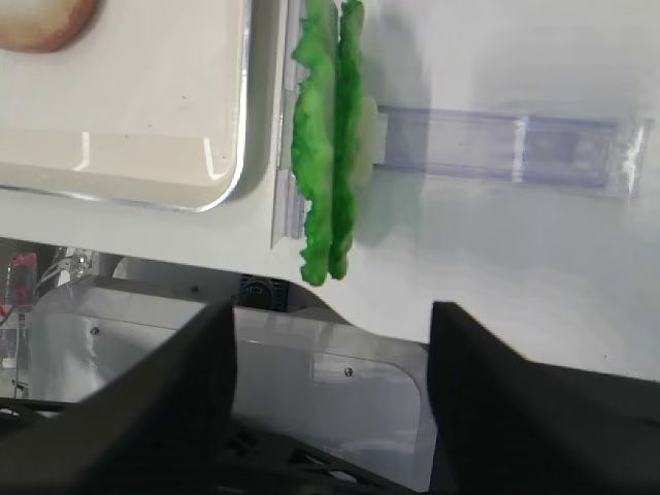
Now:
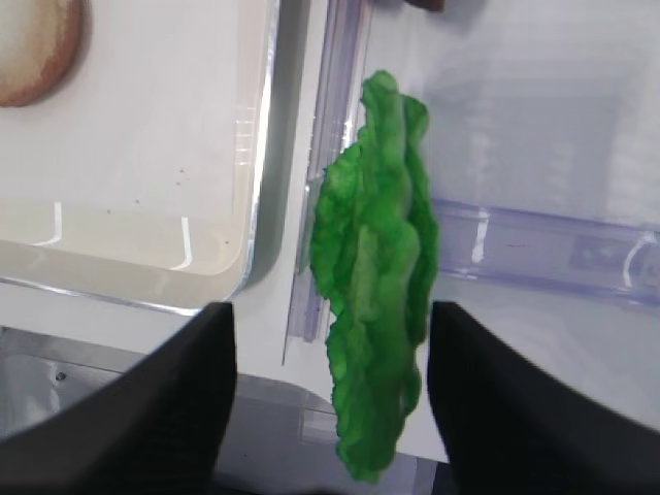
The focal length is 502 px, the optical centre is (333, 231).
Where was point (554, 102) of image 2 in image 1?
[487, 16]
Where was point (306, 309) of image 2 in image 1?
[293, 212]
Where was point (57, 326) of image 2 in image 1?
[88, 239]
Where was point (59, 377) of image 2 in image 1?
[93, 332]
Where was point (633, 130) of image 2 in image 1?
[555, 35]
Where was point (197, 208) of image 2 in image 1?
[198, 129]
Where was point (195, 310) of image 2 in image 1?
[200, 211]
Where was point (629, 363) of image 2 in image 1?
[568, 241]
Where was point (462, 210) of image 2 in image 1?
[417, 116]
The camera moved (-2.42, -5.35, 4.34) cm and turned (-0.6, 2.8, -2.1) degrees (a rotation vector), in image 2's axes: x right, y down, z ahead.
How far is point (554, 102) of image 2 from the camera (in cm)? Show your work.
Match in image 1: (487, 16)
Lens distortion: small
With the camera's turn undone = (487, 16) rotated by (0.6, -2.8, 2.1) degrees = (469, 18)
Shift in x = 469 − 554 = -85 px
Pixels from centre = 469 − 333 = 136 px
Depth = (focal length × move right − pixels from centre × move ahead) / shift = (502 × (-2.42) − 136 × 4.34) / (-85) = (-1214.84 − 590.24) / (-85) = -1805.08 / (-85) = 21.2 cm
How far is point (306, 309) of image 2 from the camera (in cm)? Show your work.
Match in image 1: (293, 212)
Lens distortion: small
With the camera's turn undone = (293, 212) rotated by (0.6, -2.8, 2.1) degrees = (269, 205)
Shift in y = 205 − 309 = -104 px
Pixels from centre = 205 − 231 = -26 px
Depth = (focal length × move down − pixels from centre × move ahead) / shift = (502 × (-5.35) − (-26) × 4.34) / (-104) = (-2685.7 − (-112.84)) / (-104) = -2572.86 / (-104) = 24.7 cm
